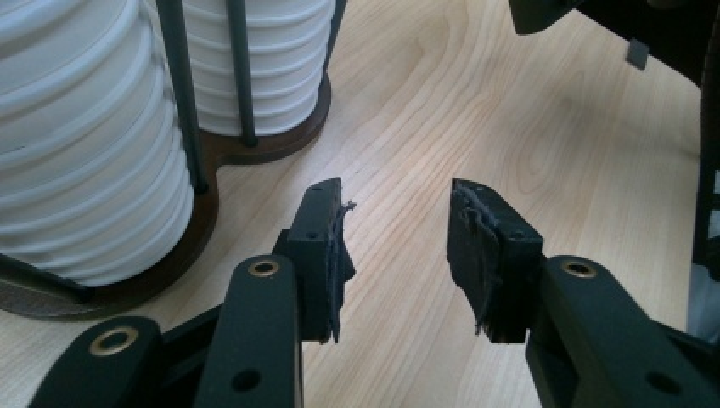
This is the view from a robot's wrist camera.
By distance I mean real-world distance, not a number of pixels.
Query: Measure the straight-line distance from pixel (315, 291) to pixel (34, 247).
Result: 9.3 centimetres
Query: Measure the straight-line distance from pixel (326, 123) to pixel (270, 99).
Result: 6.0 centimetres
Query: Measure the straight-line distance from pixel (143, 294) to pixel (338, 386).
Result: 9.3 centimetres
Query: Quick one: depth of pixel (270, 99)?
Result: 18.1 centimetres
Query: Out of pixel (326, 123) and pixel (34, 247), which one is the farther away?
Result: Pixel (326, 123)
